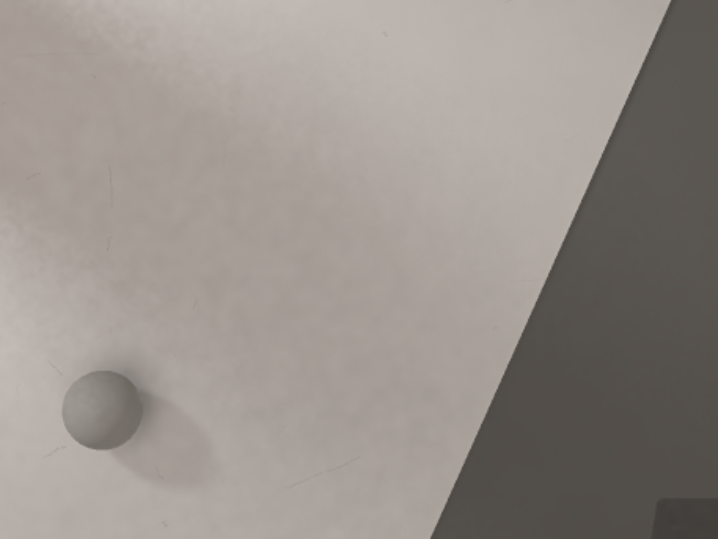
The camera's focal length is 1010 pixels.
What is the direct line distance between the ball located at <102, 410> and point <582, 368>? No need to be exact.
=> 17 cm.
So how far away from us is the ball located at <102, 410> in this picture? No need to be exact.
=> 31 cm.
Under 20 cm from the camera, point <267, 376>? Return a boolean.
=> False
Point <49, 231> to point <435, 374>, how far? No need to be exact.
=> 14 cm.
